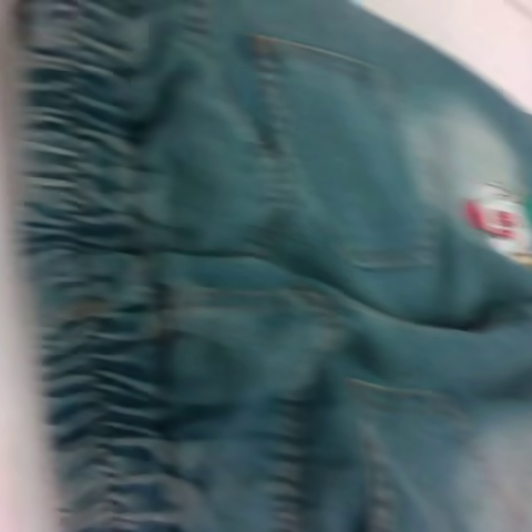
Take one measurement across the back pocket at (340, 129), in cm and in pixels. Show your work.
Real span ≈ 11.5 cm
Edges: (320, 49), (374, 266)
Span in pixels = √((374 − 320)² + (266 − 49)²) = 224 px
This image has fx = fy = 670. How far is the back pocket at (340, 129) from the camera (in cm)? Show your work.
Distance = focal length × real span / span in pixels = 670 × 11.5 / 224 = 34.4 cm
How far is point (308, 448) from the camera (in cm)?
27.4
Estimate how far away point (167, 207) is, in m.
0.25
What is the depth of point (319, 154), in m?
0.33
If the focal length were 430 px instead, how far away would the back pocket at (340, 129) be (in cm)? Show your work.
Distance = focal length × real span / span in pixels = 430 × 11.5 / 224 = 22.1 cm
